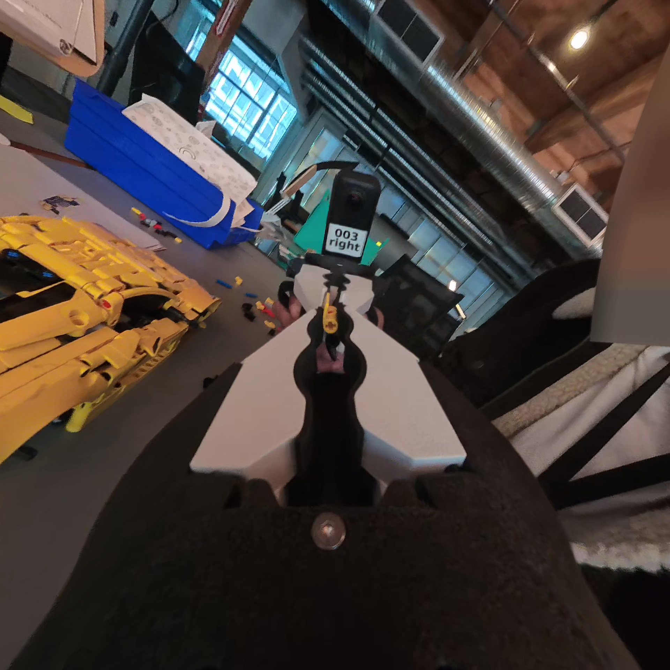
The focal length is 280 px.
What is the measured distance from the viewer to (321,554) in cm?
4.7

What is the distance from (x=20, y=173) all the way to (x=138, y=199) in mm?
184

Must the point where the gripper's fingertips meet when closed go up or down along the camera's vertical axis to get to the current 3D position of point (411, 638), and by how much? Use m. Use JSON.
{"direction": "down", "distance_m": 0.056}

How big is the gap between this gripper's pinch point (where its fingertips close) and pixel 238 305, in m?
0.302

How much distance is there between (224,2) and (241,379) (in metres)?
5.118

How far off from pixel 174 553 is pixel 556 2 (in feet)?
13.565

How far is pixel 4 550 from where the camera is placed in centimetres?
10.8

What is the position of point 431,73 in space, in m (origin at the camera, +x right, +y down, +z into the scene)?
(0.991, -2.681, 2.878)

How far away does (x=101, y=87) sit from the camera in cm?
57.3

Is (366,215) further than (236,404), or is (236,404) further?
(366,215)

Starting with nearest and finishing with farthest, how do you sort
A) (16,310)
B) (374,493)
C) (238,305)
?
1. (16,310)
2. (374,493)
3. (238,305)

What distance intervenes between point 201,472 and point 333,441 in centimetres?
21.4

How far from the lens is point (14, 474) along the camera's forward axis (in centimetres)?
12.6

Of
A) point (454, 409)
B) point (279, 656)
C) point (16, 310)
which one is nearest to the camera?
point (279, 656)

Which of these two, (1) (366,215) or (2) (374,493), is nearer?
(2) (374,493)

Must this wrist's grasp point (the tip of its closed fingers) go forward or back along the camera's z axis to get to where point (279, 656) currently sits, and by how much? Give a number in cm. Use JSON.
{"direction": "back", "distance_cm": 11.5}

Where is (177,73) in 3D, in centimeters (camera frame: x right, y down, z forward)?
(-66.1, -109.9, 118.0)

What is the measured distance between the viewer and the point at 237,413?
0.077 m

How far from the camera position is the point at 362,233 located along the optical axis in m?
0.284

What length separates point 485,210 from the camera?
486.4 cm

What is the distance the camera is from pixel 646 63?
229.4cm

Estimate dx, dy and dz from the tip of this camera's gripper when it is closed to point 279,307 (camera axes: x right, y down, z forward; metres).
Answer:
(-0.049, -0.009, 0.095)

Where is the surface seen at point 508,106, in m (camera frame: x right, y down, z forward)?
(2.122, -2.791, 3.435)

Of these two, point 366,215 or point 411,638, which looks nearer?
point 411,638

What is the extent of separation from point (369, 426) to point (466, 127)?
4127mm

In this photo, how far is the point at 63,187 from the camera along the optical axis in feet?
1.143

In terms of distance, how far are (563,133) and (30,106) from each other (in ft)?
15.966
